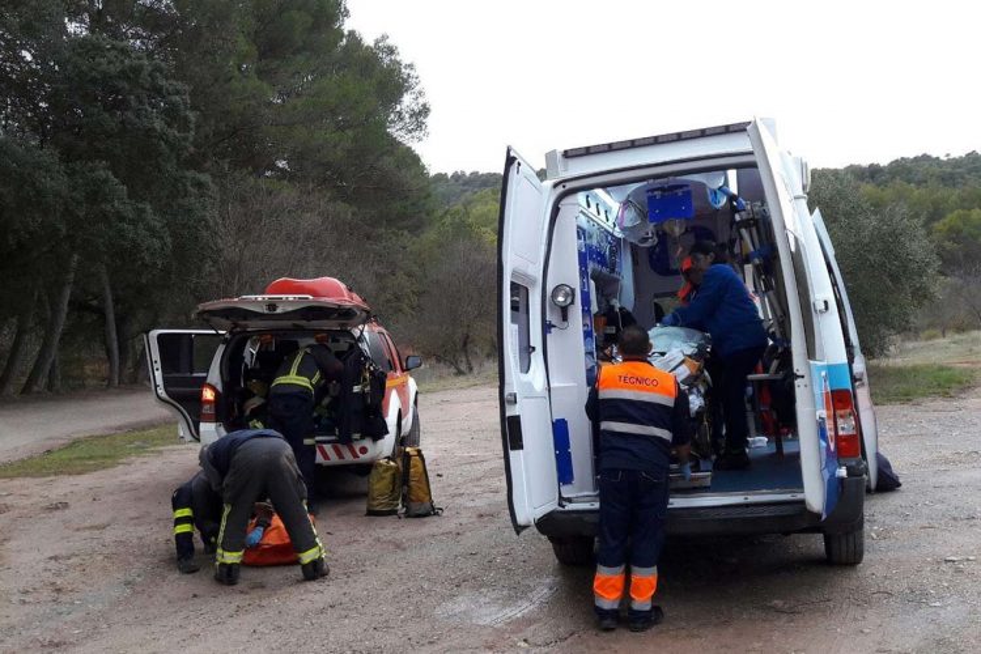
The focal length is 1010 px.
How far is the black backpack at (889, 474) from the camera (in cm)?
858.6
